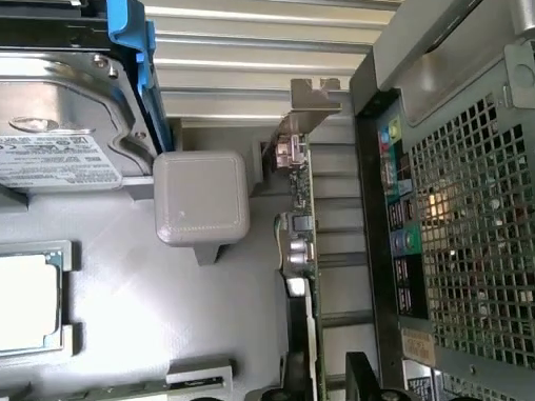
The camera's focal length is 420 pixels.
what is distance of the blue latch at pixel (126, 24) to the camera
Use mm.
about 116 millimetres

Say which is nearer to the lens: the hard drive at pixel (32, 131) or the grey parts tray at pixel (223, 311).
the hard drive

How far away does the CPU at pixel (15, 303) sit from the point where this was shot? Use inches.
about 9 inches

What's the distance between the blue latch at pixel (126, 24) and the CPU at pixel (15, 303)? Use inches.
about 7 inches

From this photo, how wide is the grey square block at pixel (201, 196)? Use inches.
about 1 inch

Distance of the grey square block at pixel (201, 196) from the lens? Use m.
about 0.13 metres

